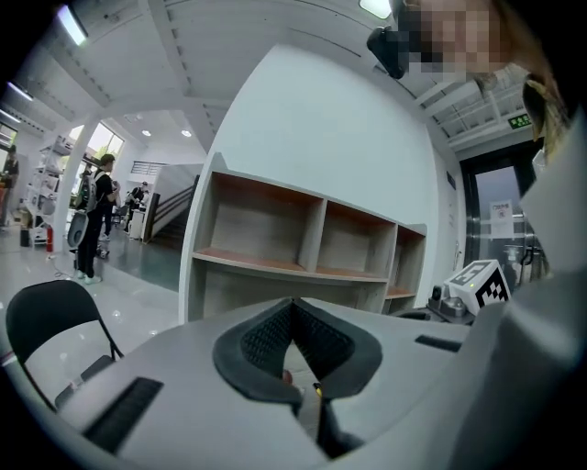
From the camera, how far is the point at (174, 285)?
Around 1.395 m
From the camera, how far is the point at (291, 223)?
Around 0.486 m
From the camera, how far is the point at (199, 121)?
Around 1.843 m
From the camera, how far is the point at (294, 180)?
Around 0.484 m
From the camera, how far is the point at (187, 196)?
Around 3.726 m
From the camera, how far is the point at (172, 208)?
Around 3.426 m
